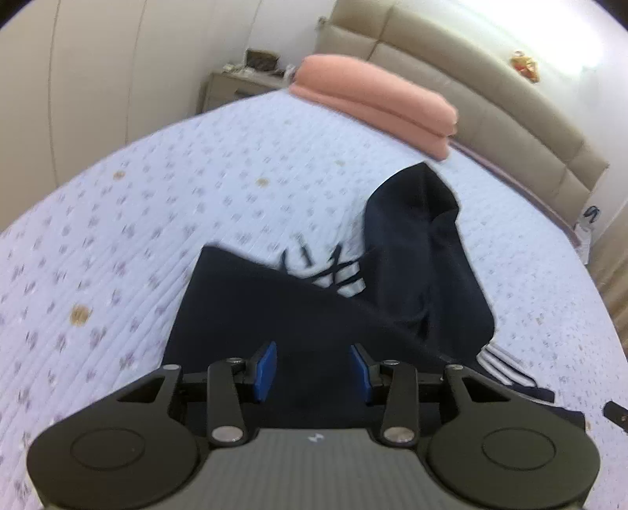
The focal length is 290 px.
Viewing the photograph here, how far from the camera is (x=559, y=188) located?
1271mm

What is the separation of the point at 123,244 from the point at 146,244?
0.026 metres

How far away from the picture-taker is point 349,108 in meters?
0.903

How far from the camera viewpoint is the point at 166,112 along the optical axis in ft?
3.977

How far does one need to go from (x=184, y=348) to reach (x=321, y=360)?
0.100 metres

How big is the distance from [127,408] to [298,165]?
492 millimetres

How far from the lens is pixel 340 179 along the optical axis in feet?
1.673

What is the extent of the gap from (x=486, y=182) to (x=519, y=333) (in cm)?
88.8

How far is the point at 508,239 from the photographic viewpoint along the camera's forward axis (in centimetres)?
67.6

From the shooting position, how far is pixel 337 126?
2.459ft

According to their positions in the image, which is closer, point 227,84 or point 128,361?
point 128,361

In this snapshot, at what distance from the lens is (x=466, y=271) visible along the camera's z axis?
39.8 cm

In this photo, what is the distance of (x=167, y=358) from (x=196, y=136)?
1.393ft

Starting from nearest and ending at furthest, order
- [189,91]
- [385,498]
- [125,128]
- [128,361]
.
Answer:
[385,498]
[128,361]
[125,128]
[189,91]

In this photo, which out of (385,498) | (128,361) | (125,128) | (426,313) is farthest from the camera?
(125,128)

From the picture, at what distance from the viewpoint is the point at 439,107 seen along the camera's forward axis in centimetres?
86.9

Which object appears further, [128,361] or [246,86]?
[246,86]

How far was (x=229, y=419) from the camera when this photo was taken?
0.068 meters

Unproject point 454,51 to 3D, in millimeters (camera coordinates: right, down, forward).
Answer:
(731, -1172, 1042)

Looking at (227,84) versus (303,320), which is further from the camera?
(227,84)

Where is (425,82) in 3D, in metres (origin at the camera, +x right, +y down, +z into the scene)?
(0.579, -1.009, 1.184)

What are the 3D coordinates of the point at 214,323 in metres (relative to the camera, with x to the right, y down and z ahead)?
(-0.072, 0.032, 0.210)

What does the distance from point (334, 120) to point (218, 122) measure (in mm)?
398
